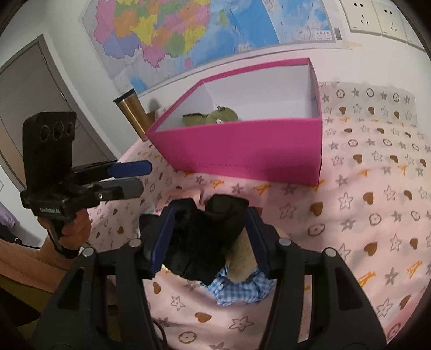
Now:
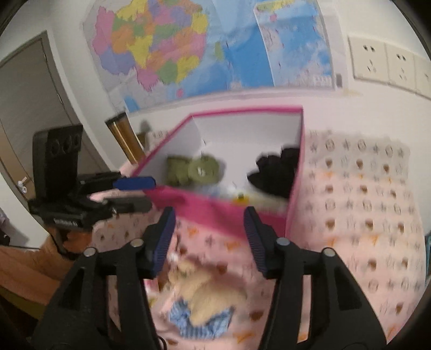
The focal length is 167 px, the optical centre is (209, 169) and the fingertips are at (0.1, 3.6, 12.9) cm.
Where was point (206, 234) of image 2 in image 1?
[232, 183]
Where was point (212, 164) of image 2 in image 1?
[230, 114]
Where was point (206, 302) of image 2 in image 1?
[244, 255]
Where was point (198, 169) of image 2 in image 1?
[216, 120]
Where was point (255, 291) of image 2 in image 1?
[298, 231]
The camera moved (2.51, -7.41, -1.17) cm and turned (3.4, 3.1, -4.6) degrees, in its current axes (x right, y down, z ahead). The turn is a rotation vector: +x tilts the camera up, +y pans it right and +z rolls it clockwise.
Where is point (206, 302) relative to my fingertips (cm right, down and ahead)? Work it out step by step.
In image 1: (244, 255)
Lens distortion: too large to triangulate
Depth ~ 16.9 cm
Right of the camera ~ -0.5 cm
Down from the camera ~ 17.8 cm
From the fingertips = (right, down, depth) - fingertips = (-0.5, 17.8, 16.9) - (0.1, 3.6, 12.9) = (-0.6, 14.2, 4.0) cm
Is that point where the fingertips would close? no
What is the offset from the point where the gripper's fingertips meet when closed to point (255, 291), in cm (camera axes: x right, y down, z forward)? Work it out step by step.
In image 1: (298, 231)
Lens distortion: too large to triangulate
Depth ~ 17.2 cm
Right of the camera ~ 6.1 cm
Down from the camera ~ 16.3 cm
From the fingertips = (right, down, depth) - fingertips = (6.1, 16.3, 17.2) - (0.1, 3.6, 12.9) = (6.0, 12.7, 4.3) cm
Is that point where the fingertips would close? no
